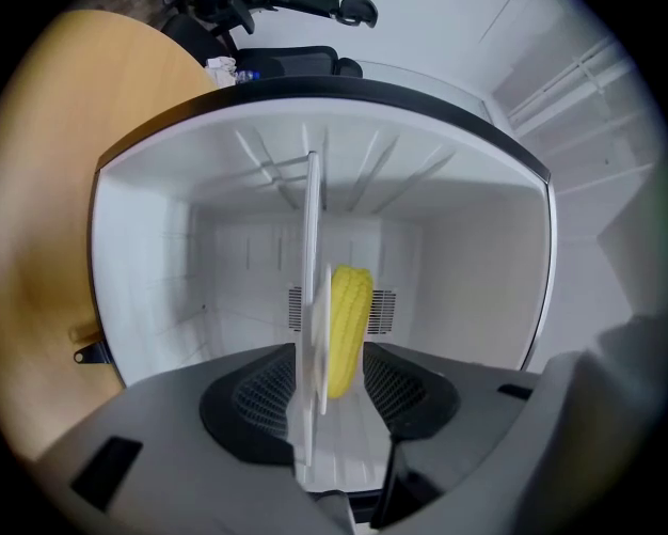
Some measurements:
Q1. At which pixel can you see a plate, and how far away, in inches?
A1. (309, 263), 4.3 inches

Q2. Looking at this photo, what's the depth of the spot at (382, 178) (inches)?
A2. ~4.8 inches

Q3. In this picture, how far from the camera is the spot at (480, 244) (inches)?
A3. ~5.5 inches

